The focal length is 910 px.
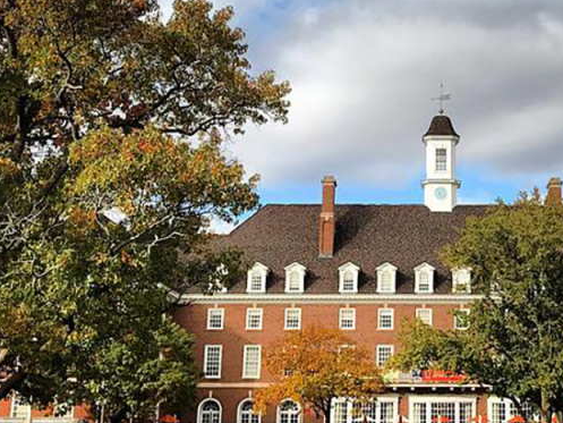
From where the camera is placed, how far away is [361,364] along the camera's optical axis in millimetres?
52898

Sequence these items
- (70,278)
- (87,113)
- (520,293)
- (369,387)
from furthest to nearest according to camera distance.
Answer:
1. (369,387)
2. (520,293)
3. (87,113)
4. (70,278)

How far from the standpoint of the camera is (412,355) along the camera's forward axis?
4407 cm

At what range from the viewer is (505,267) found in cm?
4366

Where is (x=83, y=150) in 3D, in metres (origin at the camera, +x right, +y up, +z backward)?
(-4.32, 1.38, -21.26)

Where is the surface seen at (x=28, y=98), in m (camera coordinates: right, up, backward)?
(-6.41, 2.96, -24.91)

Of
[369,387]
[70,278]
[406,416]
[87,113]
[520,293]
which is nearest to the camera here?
[70,278]

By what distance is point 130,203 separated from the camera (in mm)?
21396

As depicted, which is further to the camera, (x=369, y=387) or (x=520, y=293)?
(x=369, y=387)

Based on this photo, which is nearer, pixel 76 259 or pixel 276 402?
pixel 76 259

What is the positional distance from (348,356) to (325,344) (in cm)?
344

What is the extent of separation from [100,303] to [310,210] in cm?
5251

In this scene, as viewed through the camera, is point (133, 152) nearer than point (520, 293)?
Yes

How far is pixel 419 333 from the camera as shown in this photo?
44.3 meters

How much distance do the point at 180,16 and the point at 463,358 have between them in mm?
24839

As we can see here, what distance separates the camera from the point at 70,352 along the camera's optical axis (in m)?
22.3

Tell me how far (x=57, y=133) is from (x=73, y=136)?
83 centimetres

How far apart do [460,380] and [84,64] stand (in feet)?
149

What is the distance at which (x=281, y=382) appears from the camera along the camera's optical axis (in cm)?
5464

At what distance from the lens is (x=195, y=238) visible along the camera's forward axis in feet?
77.7

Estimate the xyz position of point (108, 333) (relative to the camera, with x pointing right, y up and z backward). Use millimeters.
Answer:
(-3971, -2854, -22571)

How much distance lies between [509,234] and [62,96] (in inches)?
1010

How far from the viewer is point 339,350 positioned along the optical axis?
54130mm
